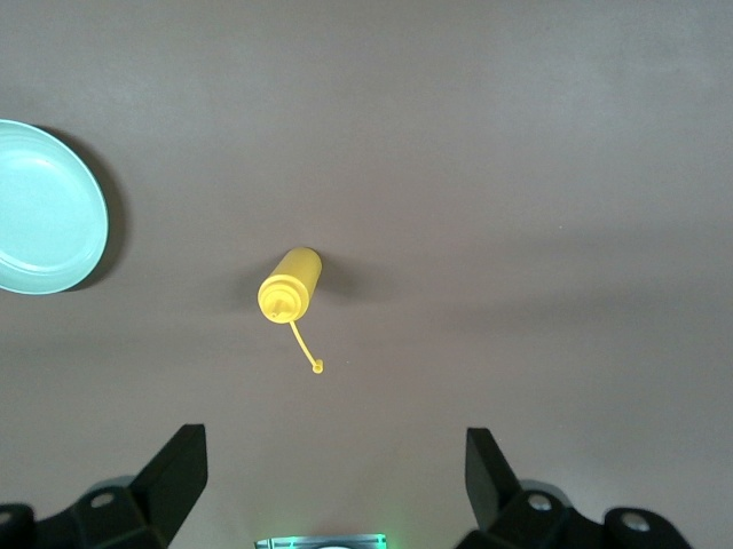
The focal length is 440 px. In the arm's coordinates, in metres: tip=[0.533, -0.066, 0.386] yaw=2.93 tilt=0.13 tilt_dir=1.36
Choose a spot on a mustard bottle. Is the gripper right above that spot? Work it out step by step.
Mustard bottle: pixel (289, 287)
Going straight down, the gripper lands at: (356, 246)
Error right in the picture: about -0.059 m
Error up in the picture: about -0.011 m
Picture right, in the arm's axes = (cos(yaw), sin(yaw)) = (cos(2.93), sin(2.93)) = (-0.978, 0.210)
Picture up, in the arm's axes = (-sin(yaw), cos(yaw)) = (-0.210, -0.978)
Move = error right * picture right + error up * picture up = -0.059 * (-0.978, 0.210) + (-0.011) * (-0.210, -0.978) = (0.060, -0.002) m
Goal = tip + move = (0.533, -0.066) + (0.060, -0.002) = (0.593, -0.068) m
Distance to move = sqrt(0.060^2 + (-0.002)^2) = 0.060 m
Lined up (within 0.02 m)? 0.060 >= 0.02, so no
